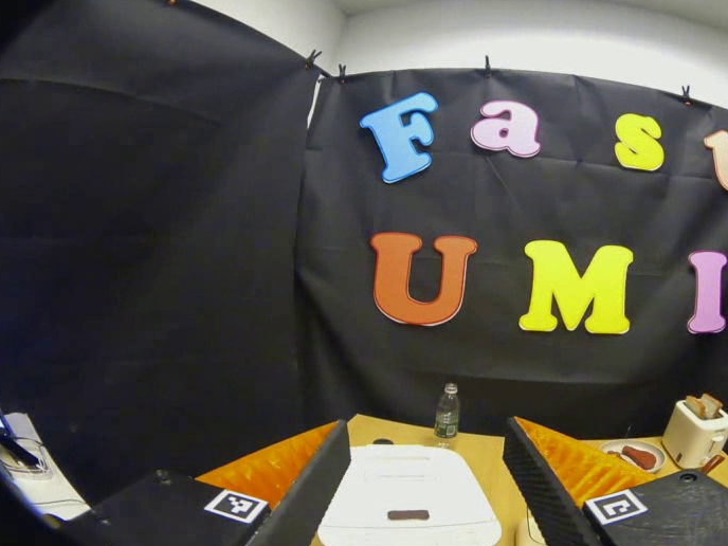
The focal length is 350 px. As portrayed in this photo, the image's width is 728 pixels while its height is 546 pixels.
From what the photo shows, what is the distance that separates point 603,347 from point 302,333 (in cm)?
92.8

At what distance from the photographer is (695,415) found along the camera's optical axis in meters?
0.401

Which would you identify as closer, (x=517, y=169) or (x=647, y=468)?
(x=647, y=468)

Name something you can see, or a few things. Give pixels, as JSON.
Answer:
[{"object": "white rice cooker", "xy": [408, 515]}]

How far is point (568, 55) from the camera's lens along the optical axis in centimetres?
83.8

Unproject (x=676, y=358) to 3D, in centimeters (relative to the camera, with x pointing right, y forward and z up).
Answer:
(87.9, 62.5, -28.9)

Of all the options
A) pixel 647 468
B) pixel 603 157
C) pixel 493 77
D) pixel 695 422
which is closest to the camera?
pixel 695 422

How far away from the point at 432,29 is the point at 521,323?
1461 millimetres

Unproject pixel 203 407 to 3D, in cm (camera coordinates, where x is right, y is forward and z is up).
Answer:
(-47.0, 79.6, -41.0)

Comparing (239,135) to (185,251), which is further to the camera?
(239,135)

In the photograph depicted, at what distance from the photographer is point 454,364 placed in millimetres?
890

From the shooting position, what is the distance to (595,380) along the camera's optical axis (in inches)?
29.35

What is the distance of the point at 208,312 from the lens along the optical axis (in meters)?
0.844

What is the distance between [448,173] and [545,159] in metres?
0.300

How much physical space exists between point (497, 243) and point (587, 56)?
95.1 centimetres

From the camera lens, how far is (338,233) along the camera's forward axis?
1.059 metres

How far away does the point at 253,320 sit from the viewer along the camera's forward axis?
3.110ft

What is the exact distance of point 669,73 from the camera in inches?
24.40
